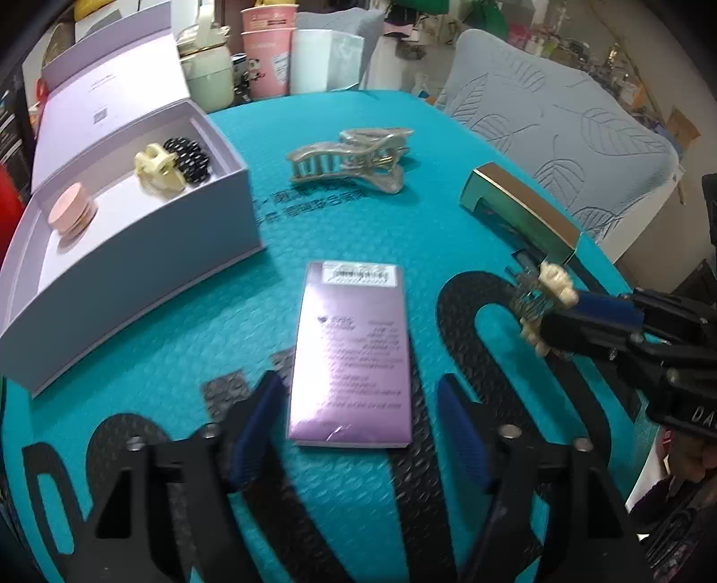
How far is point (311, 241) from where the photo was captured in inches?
6.67

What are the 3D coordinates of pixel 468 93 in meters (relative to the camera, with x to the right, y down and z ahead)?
(0.202, -0.380, 0.360)

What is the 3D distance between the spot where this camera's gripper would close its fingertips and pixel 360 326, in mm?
25

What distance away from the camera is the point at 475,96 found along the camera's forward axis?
1.157 feet

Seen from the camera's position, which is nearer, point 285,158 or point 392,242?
point 392,242

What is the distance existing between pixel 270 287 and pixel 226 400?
0.066 metres

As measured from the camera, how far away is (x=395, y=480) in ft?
0.337

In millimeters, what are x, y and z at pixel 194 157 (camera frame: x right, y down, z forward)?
(-139, -125, 181)

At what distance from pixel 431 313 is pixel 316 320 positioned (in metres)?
0.067

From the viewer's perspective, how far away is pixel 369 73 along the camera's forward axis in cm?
140.6

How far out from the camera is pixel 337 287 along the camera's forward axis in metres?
0.134

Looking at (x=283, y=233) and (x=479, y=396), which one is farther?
(x=283, y=233)

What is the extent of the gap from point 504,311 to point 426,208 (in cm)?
9.9

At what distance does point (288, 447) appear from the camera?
0.106 meters

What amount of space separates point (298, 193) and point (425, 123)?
22.9 cm

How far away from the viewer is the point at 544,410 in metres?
0.124

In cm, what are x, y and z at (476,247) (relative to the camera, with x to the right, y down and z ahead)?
(8.8, -4.1, 18.6)

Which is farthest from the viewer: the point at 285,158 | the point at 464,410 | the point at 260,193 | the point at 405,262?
the point at 285,158

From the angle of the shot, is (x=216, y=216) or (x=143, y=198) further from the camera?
(x=143, y=198)

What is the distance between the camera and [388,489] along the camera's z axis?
0.328ft

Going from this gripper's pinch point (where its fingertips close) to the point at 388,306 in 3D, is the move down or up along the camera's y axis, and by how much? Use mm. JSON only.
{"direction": "up", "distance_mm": 33}

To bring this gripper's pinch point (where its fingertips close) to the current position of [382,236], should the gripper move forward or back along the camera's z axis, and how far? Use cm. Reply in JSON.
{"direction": "forward", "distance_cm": 4.8}

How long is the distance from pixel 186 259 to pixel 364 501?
150mm

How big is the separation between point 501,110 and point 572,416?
0.457 meters

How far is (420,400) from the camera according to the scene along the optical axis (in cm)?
12.4

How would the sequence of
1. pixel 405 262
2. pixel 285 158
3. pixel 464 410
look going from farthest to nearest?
pixel 285 158
pixel 405 262
pixel 464 410

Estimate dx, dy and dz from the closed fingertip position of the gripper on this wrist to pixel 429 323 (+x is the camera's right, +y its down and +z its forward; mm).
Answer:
(40, -24, 17)
